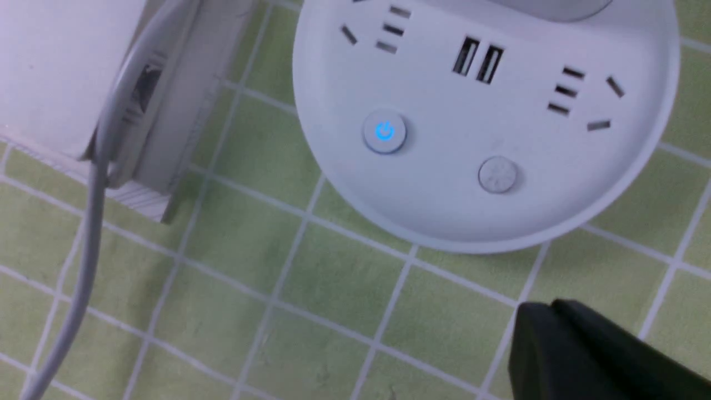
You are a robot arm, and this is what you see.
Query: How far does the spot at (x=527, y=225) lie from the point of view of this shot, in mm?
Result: 177 millimetres
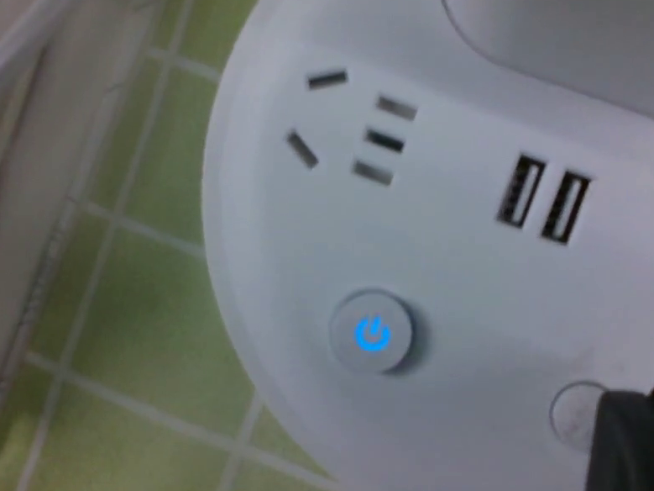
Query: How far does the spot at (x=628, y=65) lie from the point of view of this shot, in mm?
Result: 113 millimetres
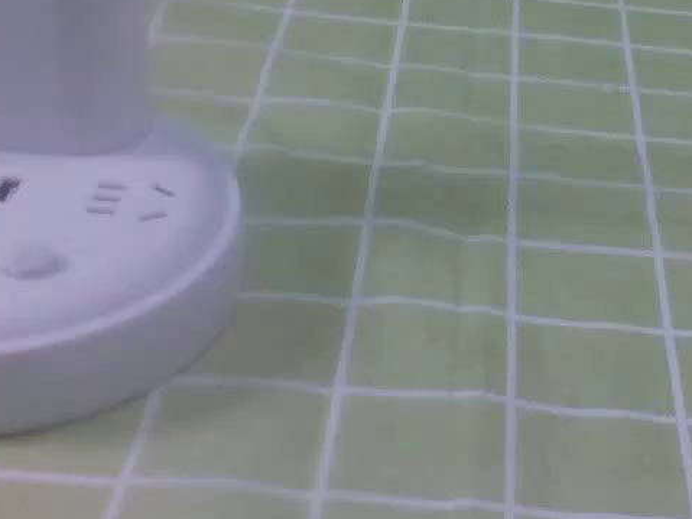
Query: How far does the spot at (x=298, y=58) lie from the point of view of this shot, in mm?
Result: 525 millimetres
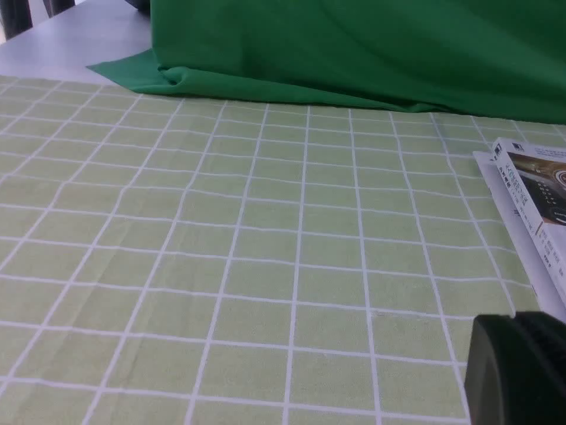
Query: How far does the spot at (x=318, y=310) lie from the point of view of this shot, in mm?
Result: 347 millimetres
